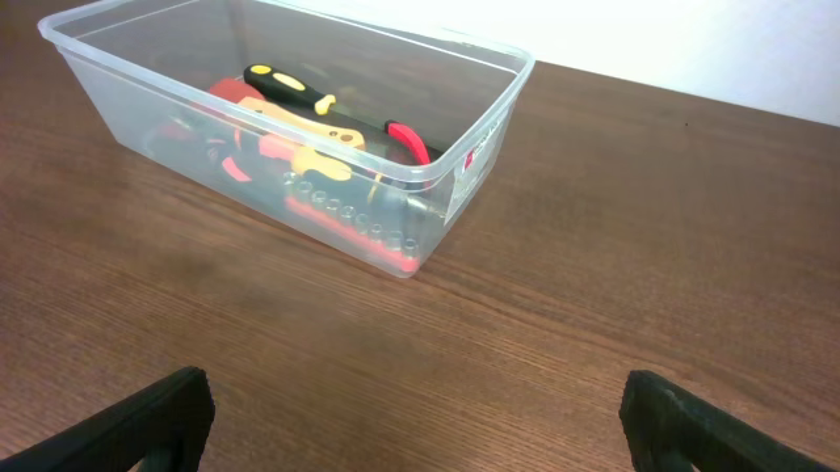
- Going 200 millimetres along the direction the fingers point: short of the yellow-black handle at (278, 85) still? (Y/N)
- Y
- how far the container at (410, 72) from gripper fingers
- 333 millimetres
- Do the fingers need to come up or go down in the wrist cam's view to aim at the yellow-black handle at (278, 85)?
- up
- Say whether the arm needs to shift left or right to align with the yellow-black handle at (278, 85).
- left
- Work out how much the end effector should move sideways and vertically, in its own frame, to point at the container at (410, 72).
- 8 millimetres to the left / 45 millimetres up
